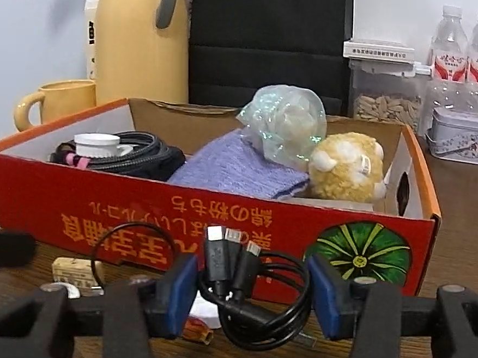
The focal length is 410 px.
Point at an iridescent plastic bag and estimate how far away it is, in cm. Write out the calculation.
Pixel: (283, 118)
Edges: (264, 156), (301, 88)
Size in pixels = √((301 − 264)² + (156 − 88)²) = 77 px
True size ≈ 5.8 cm
Depth = focal length × true size ÷ size in pixels = 410 × 5.8 ÷ 77 = 30.9 cm
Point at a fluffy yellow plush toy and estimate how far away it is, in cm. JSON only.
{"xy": [347, 162], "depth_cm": 27.1}
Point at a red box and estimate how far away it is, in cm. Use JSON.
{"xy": [65, 207], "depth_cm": 25.8}
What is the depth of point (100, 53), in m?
0.533
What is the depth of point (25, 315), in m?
0.076
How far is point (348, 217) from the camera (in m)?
0.202
